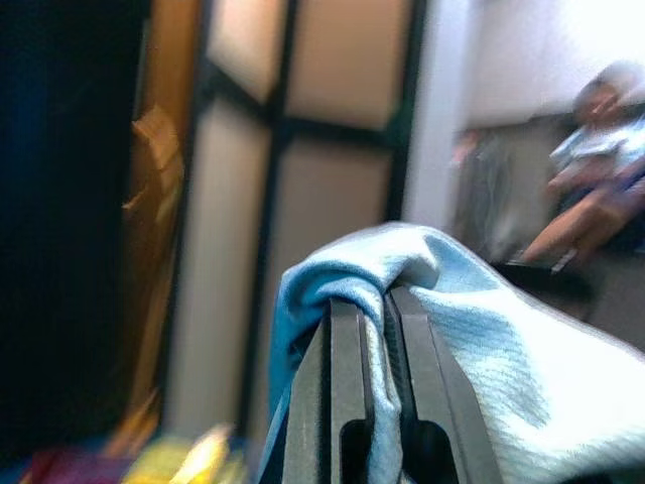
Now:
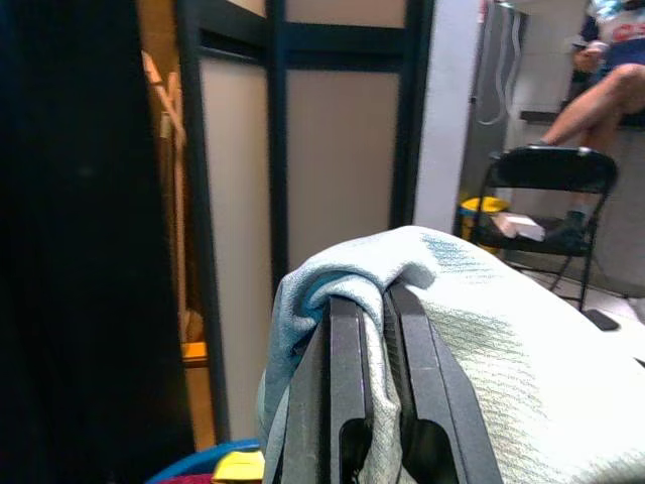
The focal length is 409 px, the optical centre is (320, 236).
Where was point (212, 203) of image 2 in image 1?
[192, 244]
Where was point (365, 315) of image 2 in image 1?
on the gripper
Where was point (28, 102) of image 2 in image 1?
[45, 40]
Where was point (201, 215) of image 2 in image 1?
[178, 250]
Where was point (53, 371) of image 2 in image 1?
out of view
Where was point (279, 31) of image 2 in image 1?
[278, 120]
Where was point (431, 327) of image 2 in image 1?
on the gripper
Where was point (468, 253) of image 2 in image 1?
moved
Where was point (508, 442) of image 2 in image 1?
moved
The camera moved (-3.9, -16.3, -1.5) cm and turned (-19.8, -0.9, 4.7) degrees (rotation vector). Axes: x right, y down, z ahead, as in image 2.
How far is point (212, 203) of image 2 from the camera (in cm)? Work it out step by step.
In image 1: (192, 244)
Lens distortion: small
With the camera's turn undone = (192, 244) rotated by (19.8, 0.9, -4.7) degrees = (188, 109)
Shift in y = 109 - 203 = -94 px
Pixels from centre = 109 - 236 = -127 px
Depth = (focal length * move down - pixels from centre * move ahead) / shift = (409 * (-16.3) - (-127) * (-1.5)) / (-94) = (-6666.7 - 190.5) / (-94) = -6857.2 / (-94) = 72.9 cm
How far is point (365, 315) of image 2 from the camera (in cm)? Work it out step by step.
In image 1: it moves with the camera, so can't triangulate
Estimated depth: about 9.0 cm
